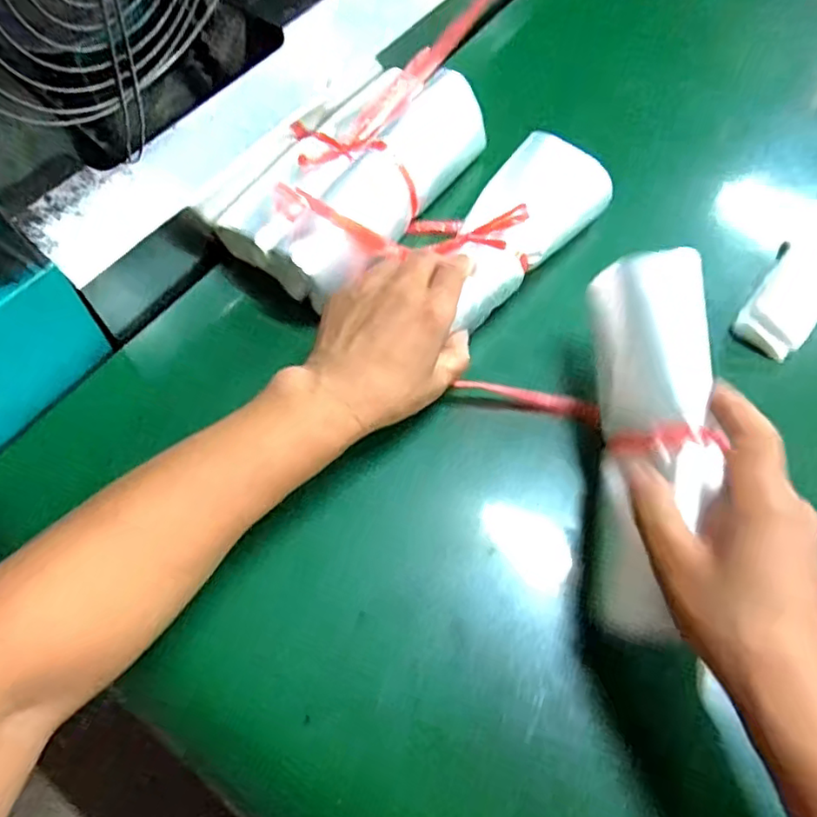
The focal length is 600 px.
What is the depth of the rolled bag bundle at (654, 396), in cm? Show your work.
Edges: (654, 252), (659, 643)
True size ≈ 20.7 cm
Apparent size = √((659 - 654)² + (643 - 252)²) = 391 px
Distance from the camera = focal length × true size / apparent size = 600 × 20.7 / 391 = 31.8 cm
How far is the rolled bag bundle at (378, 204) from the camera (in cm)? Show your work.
Edges: (475, 95), (287, 292)
True size ≈ 19.4 cm
Apparent size = √((475 - 287)² + (292 - 95)²) = 272 px
Distance from the camera = focal length × true size / apparent size = 600 × 19.4 / 272 = 42.8 cm
